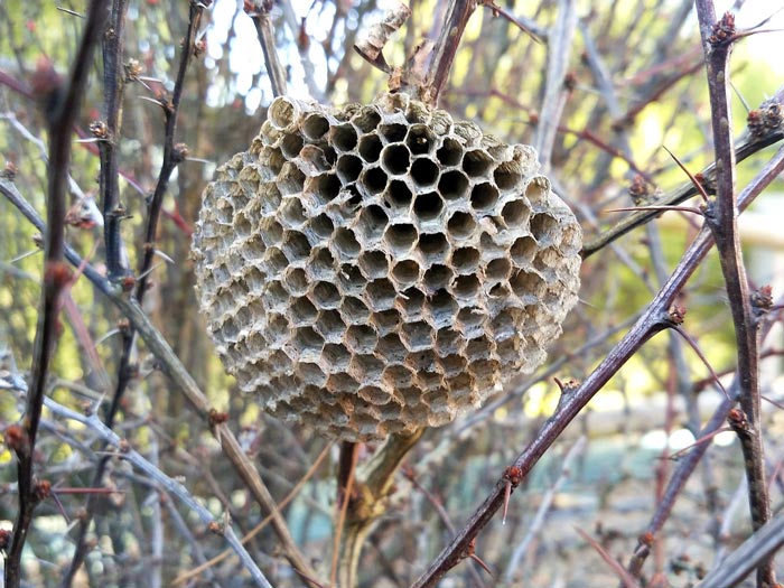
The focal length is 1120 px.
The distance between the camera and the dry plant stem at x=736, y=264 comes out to 220 millimeters.
